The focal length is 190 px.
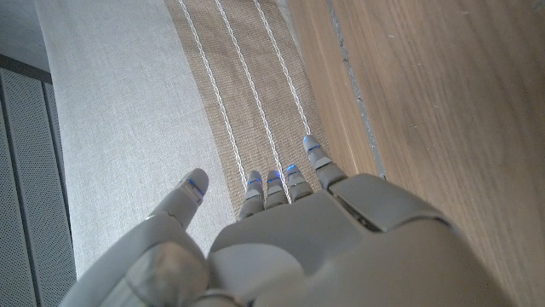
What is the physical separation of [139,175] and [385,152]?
0.62 meters

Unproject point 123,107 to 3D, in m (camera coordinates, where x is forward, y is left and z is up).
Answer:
(0.595, 0.451, 0.146)

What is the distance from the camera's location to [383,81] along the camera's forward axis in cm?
20.7

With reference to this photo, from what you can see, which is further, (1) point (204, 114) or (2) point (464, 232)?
(1) point (204, 114)

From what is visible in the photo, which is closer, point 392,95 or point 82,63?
point 392,95

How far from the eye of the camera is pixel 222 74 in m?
0.57

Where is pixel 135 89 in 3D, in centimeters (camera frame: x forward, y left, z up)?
(59.7, 41.5, 19.6)

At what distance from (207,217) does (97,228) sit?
33.7 centimetres

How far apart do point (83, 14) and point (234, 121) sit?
0.66m

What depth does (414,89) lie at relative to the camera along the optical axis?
0.551ft

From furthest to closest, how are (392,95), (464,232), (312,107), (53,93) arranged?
(53,93)
(312,107)
(392,95)
(464,232)

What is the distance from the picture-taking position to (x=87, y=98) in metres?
0.61

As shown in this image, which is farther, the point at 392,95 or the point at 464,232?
the point at 392,95

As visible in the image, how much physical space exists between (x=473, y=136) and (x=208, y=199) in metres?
0.52

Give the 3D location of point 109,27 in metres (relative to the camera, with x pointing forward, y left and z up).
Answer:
(0.637, 0.530, 0.399)

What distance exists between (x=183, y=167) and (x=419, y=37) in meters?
0.55

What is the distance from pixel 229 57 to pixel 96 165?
0.51m

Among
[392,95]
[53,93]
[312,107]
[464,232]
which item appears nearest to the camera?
[464,232]

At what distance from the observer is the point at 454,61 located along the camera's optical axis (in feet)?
0.41

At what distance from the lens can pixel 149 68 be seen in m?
0.60

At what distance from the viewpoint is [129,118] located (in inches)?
23.18

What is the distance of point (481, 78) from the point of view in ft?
0.37

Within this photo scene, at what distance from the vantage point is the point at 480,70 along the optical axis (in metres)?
0.11
